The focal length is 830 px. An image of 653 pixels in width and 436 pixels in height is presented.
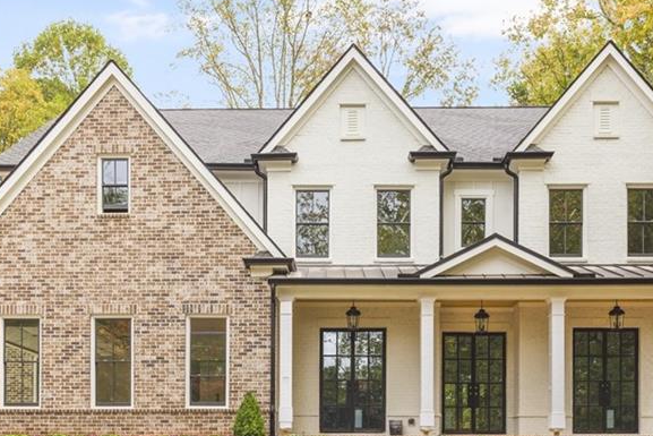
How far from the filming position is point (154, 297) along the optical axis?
16.7m

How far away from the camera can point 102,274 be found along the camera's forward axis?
1684 centimetres

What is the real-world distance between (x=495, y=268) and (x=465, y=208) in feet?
8.79

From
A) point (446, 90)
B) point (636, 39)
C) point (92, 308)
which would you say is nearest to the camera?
point (92, 308)

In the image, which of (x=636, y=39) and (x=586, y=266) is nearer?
(x=586, y=266)

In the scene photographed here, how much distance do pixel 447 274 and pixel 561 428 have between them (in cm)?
375

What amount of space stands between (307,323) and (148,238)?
399 cm

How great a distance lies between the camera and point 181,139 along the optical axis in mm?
16994

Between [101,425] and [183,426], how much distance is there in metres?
1.65

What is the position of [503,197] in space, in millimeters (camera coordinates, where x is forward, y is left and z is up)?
(19514, -4095, 463)

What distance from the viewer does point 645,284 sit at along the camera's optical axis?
661 inches

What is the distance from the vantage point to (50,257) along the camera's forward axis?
16.8 meters

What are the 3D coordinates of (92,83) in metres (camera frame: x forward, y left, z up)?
(17.22, 4.82, 2.76)

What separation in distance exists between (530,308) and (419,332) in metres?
2.46

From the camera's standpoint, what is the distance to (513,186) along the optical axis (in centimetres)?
1944

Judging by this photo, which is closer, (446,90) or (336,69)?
(336,69)

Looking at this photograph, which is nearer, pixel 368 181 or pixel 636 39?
pixel 368 181

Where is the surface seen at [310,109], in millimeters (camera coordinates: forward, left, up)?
(18891, 362, 2432)

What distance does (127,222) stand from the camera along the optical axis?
55.5 feet

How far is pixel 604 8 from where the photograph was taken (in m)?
28.6

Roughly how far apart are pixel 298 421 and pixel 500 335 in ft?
16.2

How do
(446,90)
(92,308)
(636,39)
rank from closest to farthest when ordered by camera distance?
(92,308) → (636,39) → (446,90)

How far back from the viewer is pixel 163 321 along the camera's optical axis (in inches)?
657
